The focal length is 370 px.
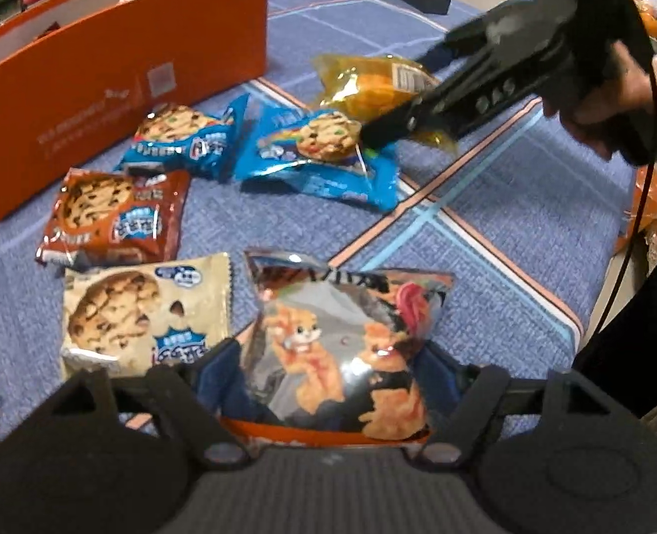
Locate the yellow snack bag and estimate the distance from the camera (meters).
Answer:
(373, 85), 0.221 meters

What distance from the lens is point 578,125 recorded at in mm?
182

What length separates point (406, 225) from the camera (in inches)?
8.38

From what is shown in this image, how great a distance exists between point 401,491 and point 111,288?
6.04 inches

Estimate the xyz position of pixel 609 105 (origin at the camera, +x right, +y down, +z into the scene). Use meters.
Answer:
(0.159, -0.090, 0.150)

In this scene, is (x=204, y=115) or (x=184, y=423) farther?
(x=204, y=115)

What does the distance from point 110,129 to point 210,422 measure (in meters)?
0.24

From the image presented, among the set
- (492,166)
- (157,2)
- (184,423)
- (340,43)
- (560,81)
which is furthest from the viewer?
(340,43)

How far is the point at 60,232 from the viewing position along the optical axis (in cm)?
16.6

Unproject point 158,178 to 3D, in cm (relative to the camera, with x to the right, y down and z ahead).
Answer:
(-10.1, -5.1, 19.8)

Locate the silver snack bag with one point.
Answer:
(348, 348)

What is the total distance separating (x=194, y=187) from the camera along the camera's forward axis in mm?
215

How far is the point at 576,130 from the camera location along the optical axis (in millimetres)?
187

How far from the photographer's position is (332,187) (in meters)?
0.21

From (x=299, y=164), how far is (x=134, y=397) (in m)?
0.16

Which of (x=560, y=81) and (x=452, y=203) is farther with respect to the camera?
(x=452, y=203)

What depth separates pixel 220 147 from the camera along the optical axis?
8.31 inches

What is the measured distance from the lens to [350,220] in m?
0.21

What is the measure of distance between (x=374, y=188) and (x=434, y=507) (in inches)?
7.14

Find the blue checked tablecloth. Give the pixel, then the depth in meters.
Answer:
[497, 234], 0.217 meters
